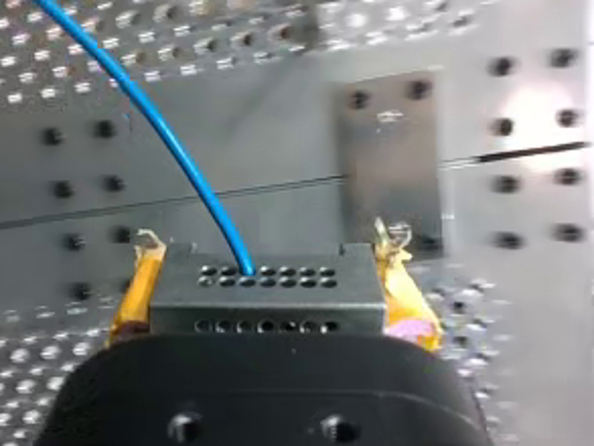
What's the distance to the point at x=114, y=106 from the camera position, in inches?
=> I'd estimate 14.3 inches.
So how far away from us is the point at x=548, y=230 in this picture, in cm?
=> It's about 35.3 centimeters away.
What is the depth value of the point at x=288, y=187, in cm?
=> 36.1 centimeters from the camera.
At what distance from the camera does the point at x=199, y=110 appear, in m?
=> The depth is 0.359 meters.
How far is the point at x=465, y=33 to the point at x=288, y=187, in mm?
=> Roughly 128 millimeters in a straight line.
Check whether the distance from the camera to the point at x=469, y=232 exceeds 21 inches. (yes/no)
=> No.
